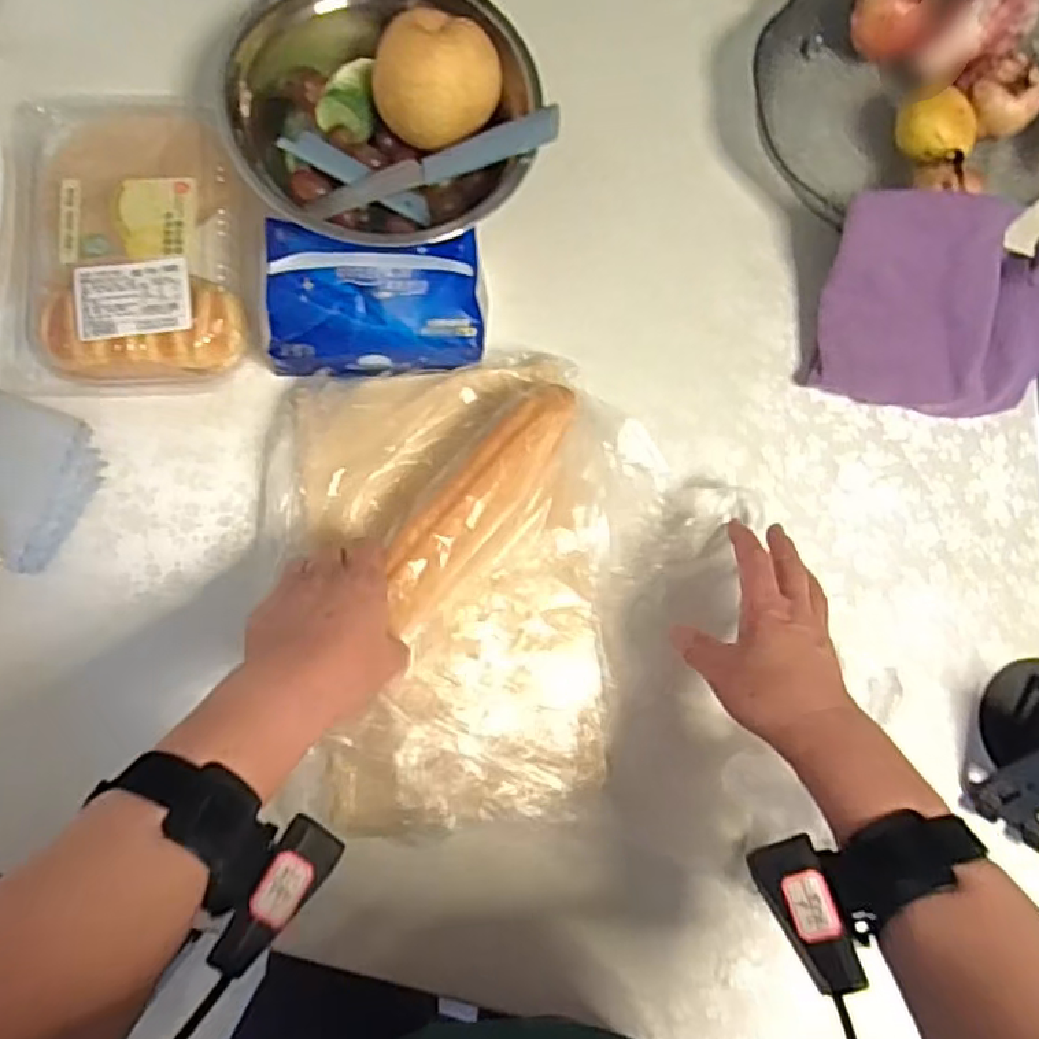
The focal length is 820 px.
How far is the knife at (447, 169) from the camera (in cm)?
57.0
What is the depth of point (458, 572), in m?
0.50
